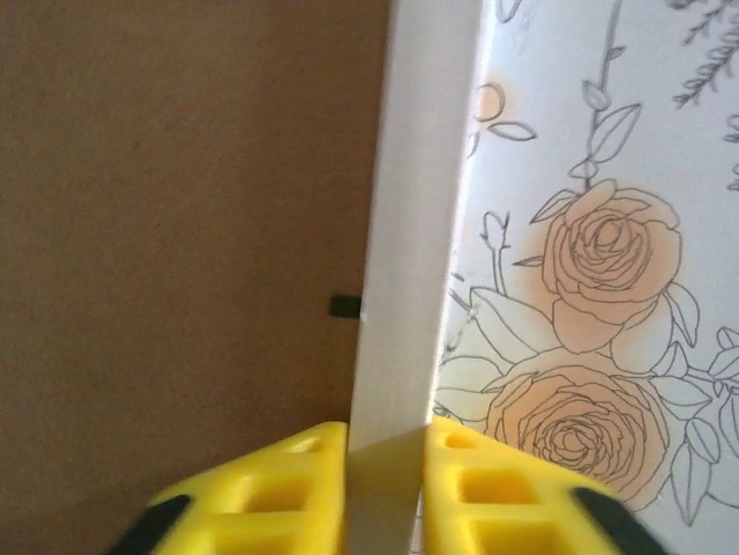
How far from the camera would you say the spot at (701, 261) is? 0.087 metres
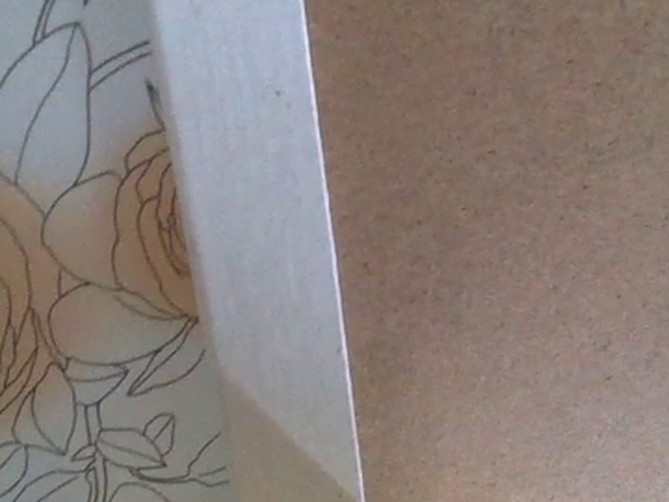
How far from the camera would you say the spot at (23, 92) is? 0.085 metres
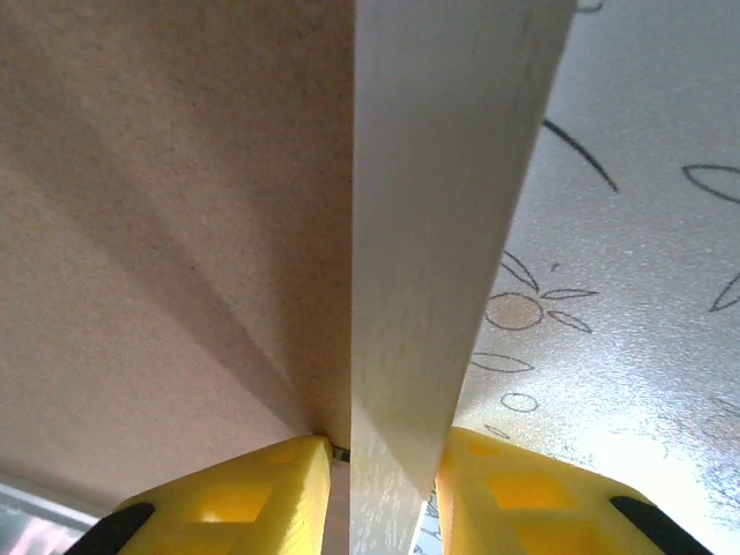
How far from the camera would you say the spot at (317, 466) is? 0.081 metres
